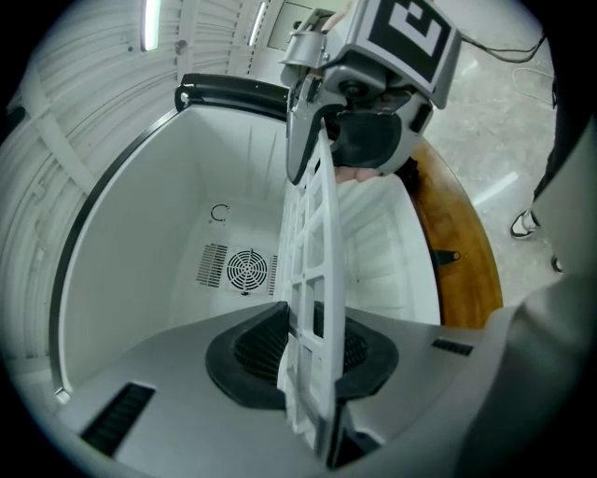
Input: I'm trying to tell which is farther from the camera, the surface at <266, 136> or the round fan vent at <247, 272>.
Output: I'd go with the round fan vent at <247, 272>.
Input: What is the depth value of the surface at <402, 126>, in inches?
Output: It's 2.6 in away.
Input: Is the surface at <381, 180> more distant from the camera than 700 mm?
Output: No.
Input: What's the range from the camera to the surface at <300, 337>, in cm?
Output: Roughly 8.9 cm from the viewpoint.
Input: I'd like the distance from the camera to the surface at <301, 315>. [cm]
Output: That's 9.5 cm.
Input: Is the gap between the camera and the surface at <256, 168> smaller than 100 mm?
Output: No.
